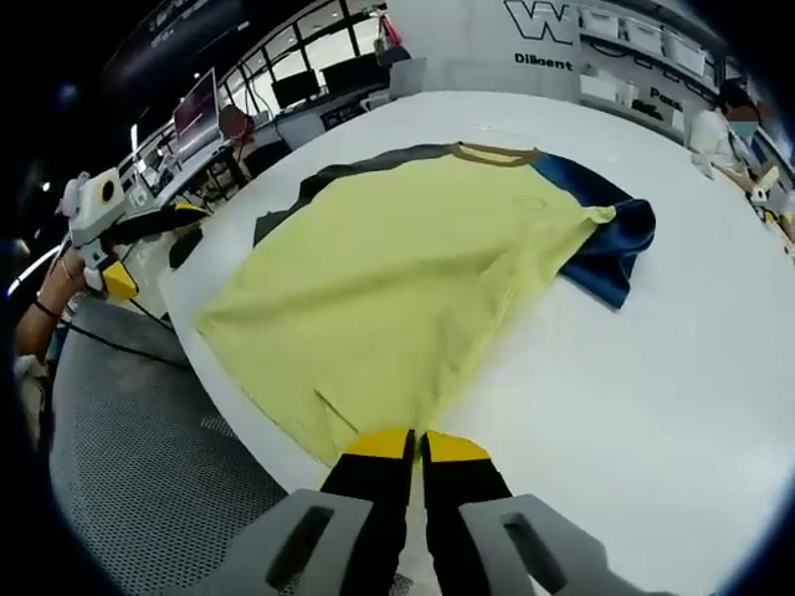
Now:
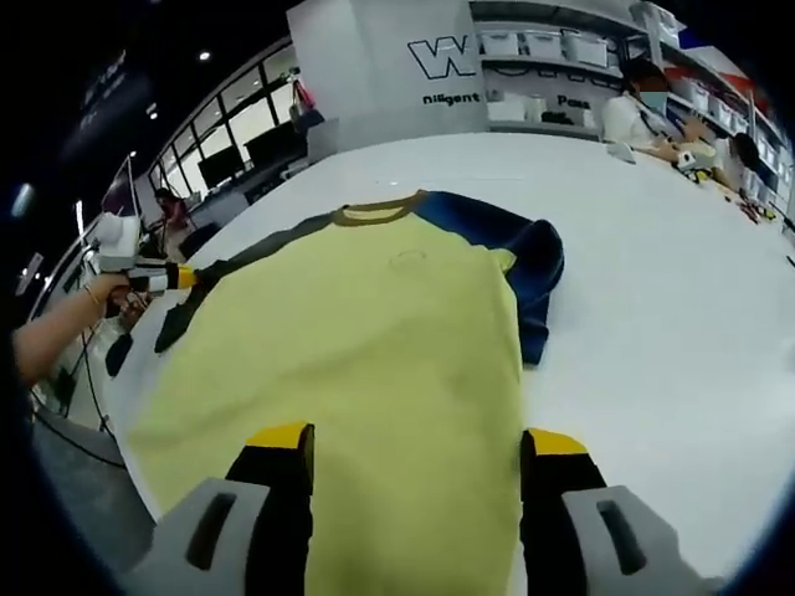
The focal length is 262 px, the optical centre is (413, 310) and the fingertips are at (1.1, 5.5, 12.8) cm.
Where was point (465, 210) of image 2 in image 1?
[578, 176]
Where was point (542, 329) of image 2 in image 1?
[626, 283]
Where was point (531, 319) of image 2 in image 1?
[622, 269]
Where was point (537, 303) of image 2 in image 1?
[626, 257]
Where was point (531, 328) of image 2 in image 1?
[620, 277]
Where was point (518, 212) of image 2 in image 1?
[622, 189]
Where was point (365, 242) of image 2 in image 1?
[482, 178]
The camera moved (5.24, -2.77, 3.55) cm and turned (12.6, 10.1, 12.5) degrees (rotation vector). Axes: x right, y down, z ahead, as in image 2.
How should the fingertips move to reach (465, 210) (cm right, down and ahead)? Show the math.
Same point in image 1: (578, 176)
Lens distortion: too large to triangulate
Depth ≈ 26.3 cm
Right of the camera ≈ 5.6 cm
Down from the camera ≈ -10.8 cm
From the fingertips = (right, down, depth) - fingertips = (5.6, -10.8, 26.3) - (1.1, 5.5, 12.8) = (4.5, -16.3, 13.5) cm
If I closed now, would that point be between the fingertips? no
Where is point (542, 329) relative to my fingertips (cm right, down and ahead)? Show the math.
Same point in image 1: (626, 283)
Lens distortion: too large to triangulate
Depth ≈ 14.7 cm
Right of the camera ≈ 7.9 cm
Down from the camera ≈ 1.2 cm
From the fingertips = (right, down, depth) - fingertips = (7.9, 1.2, 14.7) - (1.1, 5.5, 12.8) = (6.8, -4.3, 1.9) cm
If I closed now, would that point be between the fingertips? no
